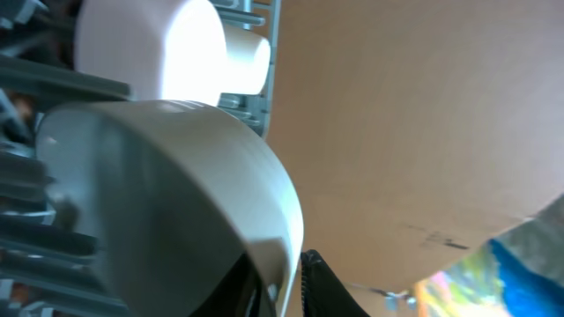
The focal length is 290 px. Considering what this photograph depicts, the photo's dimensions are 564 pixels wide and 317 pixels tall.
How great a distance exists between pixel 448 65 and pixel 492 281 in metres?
1.52

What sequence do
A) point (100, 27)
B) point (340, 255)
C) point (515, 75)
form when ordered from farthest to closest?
point (340, 255) → point (515, 75) → point (100, 27)

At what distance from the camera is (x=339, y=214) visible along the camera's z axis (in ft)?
2.97

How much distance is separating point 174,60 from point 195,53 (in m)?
0.03

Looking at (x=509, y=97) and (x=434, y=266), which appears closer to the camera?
(x=509, y=97)

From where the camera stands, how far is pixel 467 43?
463 millimetres

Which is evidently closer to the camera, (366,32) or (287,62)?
(366,32)

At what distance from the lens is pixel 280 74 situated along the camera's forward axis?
58.5 centimetres

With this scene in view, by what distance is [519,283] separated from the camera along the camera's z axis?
1506 millimetres

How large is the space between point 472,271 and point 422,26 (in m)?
1.55

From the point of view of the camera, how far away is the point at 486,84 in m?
0.50

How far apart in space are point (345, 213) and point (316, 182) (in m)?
0.16

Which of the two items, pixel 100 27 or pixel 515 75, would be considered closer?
pixel 100 27

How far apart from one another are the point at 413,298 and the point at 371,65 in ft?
4.28

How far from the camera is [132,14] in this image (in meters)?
0.16

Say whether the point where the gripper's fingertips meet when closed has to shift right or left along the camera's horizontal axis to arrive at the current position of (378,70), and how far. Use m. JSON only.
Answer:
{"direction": "right", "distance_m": 0.178}

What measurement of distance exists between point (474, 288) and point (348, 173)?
1245 mm

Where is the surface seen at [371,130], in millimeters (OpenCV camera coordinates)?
(195, -63, 630)

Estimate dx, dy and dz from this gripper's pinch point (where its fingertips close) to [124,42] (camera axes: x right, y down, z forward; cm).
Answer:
(-8.9, -10.1, 6.7)

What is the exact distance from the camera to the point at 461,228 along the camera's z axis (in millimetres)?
802

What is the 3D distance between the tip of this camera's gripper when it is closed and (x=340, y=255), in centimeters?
112.2

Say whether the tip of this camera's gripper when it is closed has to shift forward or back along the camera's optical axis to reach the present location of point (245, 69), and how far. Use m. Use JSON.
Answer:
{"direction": "forward", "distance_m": 0.171}

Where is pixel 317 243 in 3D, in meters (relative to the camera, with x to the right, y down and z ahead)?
(0.134, 0.323, 1.102)

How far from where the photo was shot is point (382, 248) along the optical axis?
1.01 meters

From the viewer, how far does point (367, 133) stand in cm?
63.8

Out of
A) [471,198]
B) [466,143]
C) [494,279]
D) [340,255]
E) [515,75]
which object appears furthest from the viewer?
[494,279]

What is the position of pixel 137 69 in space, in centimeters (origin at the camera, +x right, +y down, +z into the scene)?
(-8.3, -5.2, 16.3)
